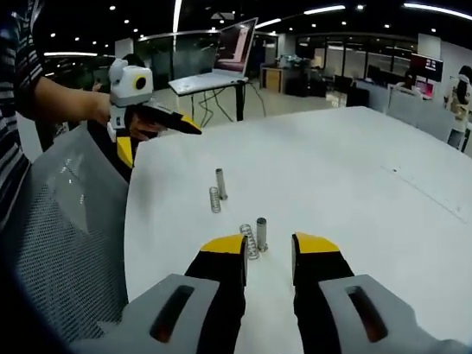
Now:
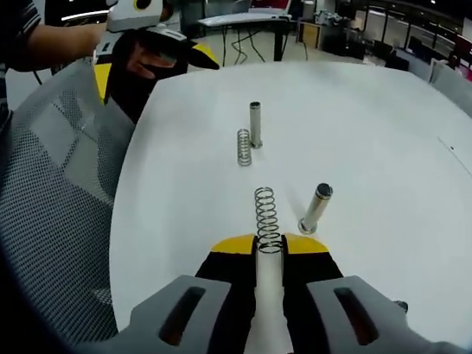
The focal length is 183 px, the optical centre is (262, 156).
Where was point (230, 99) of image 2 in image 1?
[201, 162]
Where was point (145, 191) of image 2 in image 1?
[147, 234]
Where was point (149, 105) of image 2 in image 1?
[136, 166]
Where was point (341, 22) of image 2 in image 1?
[301, 63]
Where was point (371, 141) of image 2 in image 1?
[312, 182]
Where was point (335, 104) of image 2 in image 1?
[285, 156]
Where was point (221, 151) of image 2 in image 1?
[199, 204]
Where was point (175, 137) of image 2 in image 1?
[163, 194]
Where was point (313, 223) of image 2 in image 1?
[263, 244]
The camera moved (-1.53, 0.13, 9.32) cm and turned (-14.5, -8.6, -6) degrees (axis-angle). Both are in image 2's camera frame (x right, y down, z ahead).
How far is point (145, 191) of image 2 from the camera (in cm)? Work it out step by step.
Match in image 1: (147, 234)
Lens distortion: too large to triangulate
Depth ≈ 17.4 cm
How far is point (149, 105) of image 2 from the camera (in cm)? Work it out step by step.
Match in image 1: (136, 166)
Lens distortion: too large to triangulate
Depth ≈ 32.6 cm
